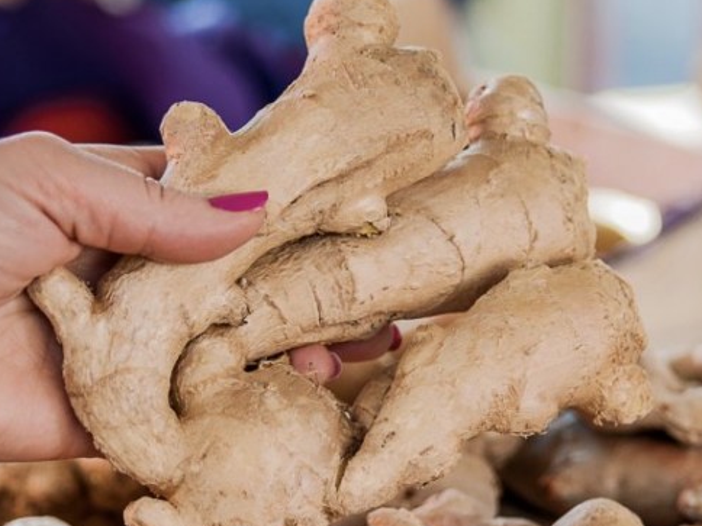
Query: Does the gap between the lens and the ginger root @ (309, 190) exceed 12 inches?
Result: Yes
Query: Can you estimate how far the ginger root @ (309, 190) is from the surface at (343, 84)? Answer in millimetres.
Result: 29
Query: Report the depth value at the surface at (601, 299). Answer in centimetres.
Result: 51.3
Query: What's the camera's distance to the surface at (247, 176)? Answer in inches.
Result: 19.5
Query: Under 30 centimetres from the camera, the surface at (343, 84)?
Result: No
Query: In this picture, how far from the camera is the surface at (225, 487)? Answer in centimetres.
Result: 48.8
